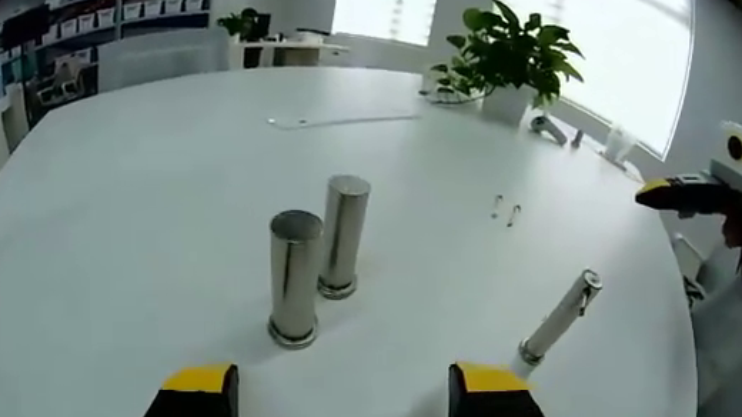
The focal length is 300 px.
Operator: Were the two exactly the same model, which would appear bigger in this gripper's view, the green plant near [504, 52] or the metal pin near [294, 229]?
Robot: The metal pin.
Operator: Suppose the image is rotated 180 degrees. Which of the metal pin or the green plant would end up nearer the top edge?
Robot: The metal pin.
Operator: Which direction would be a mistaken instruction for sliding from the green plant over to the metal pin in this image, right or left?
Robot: Right.
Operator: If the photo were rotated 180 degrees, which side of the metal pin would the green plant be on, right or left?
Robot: Left.
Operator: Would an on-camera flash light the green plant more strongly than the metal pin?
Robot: No.
